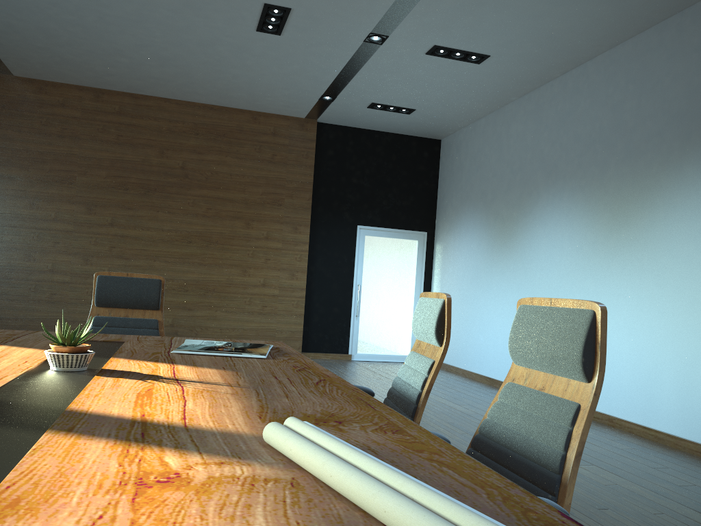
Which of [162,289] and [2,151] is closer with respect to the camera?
[162,289]

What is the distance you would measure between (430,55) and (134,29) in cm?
317

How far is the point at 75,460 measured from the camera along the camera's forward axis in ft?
3.24

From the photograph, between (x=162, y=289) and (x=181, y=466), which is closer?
(x=181, y=466)

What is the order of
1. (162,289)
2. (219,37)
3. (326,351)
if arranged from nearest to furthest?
1. (162,289)
2. (219,37)
3. (326,351)

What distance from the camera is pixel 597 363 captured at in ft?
4.94

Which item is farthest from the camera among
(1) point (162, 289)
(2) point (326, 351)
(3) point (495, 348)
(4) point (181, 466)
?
(2) point (326, 351)

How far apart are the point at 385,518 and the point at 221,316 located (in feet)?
27.9

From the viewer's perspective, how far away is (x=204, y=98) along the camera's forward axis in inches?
341

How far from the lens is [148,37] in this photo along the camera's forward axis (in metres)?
6.61

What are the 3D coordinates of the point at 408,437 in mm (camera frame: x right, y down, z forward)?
(125, 315, 1307)

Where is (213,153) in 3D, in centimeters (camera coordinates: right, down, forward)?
(-202, -203, 897)

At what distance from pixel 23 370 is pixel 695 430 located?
486 centimetres

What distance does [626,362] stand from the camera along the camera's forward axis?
18.4 ft

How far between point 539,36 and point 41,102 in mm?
6554

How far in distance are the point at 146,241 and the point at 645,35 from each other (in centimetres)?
668

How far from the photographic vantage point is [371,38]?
628 centimetres

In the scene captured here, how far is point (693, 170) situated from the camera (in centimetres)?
500

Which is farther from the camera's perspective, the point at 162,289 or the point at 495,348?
the point at 495,348

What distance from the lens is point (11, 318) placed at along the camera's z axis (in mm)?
8282

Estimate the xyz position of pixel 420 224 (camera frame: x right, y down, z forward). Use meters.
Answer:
(1.16, -1.09, 9.98)

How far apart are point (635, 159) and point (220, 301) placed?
5874 mm

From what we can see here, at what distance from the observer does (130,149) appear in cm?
865
